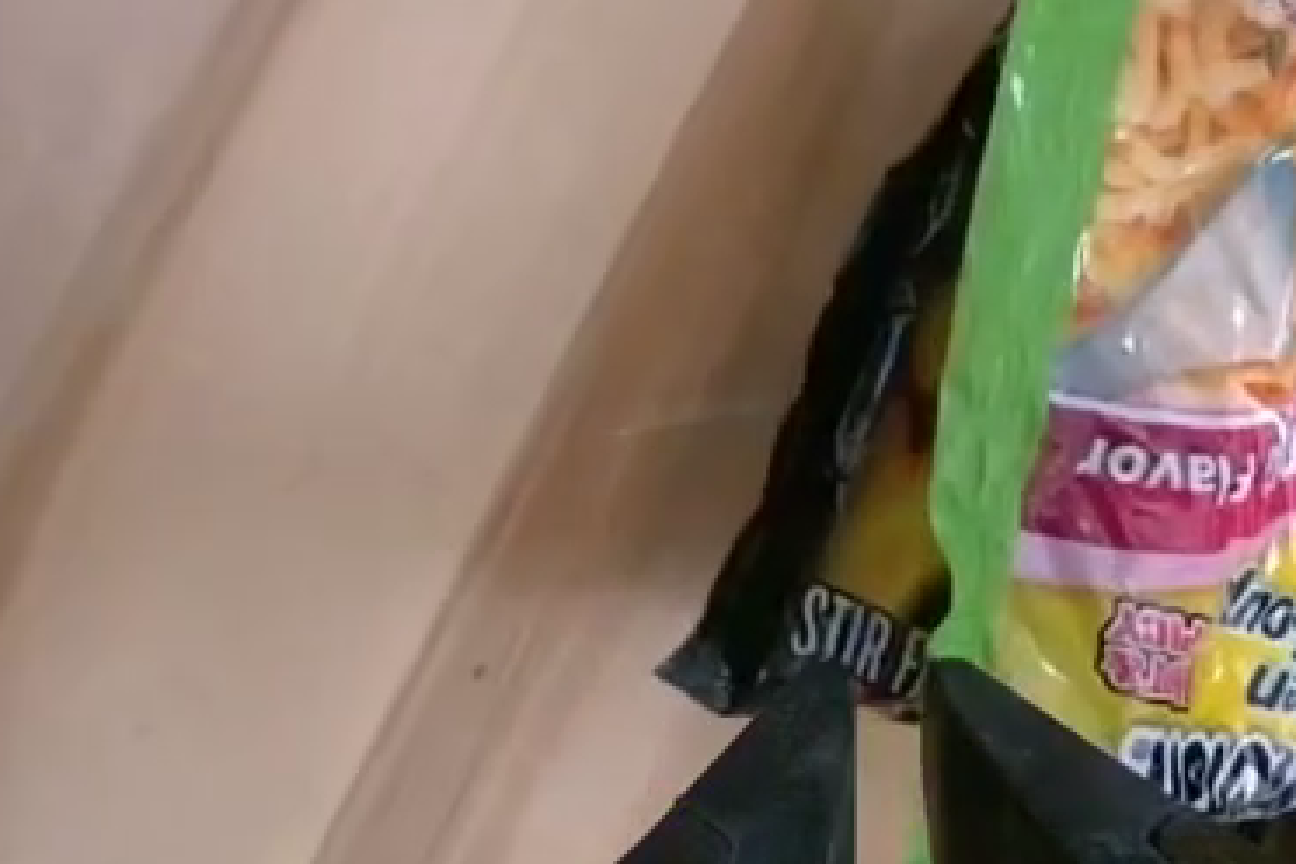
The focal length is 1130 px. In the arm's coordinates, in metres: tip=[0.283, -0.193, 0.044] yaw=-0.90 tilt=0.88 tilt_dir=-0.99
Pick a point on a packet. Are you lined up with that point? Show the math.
Packet: at (1224, 339)
Where the gripper would land, going straight down: (583, 582)
Gap right in the image: about 0.053 m
Gap up in the image: about 0.027 m
Image right, in the arm's axes = (cos(yaw), sin(yaw)) = (cos(-0.90), sin(-0.90)) = (0.622, -0.783)
Image up, in the arm's axes = (-sin(yaw), cos(yaw)) = (0.783, 0.622)
Move = gap right * image right + gap up * image up = 0.053 * (0.622, -0.783) + 0.027 * (0.783, 0.622) = (0.054, -0.025) m
Goal = tip + move = (0.283, -0.193) + (0.054, -0.025) = (0.337, -0.218) m
Distance to move = sqrt(0.054^2 + (-0.025)^2) = 0.060 m
Lined up (within 0.02 m)? 0.060 >= 0.02, so no
